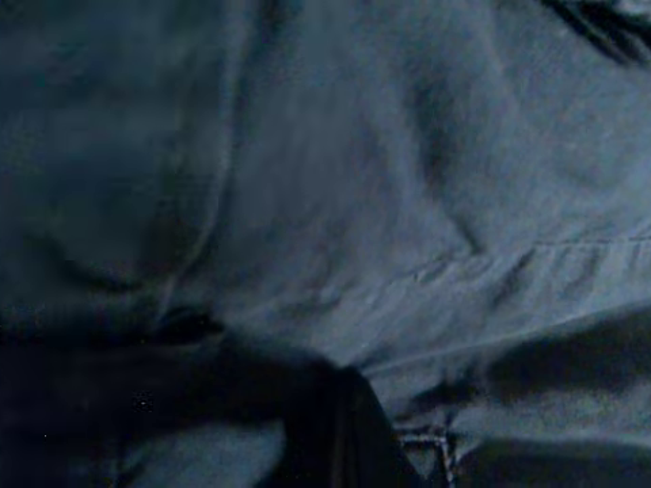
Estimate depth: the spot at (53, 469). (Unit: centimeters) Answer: The camera is 8.1 centimeters from the spot at (53, 469).
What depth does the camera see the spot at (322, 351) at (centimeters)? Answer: The spot at (322, 351) sits about 10.6 centimeters away.
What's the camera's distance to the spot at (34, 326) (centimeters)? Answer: 7.9 centimeters, roughly.
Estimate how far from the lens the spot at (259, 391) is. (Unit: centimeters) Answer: Roughly 9.7 centimeters.
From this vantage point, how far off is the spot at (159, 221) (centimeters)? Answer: Its depth is about 8.6 centimeters.
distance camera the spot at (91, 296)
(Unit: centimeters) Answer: I'd say 8.2 centimeters.
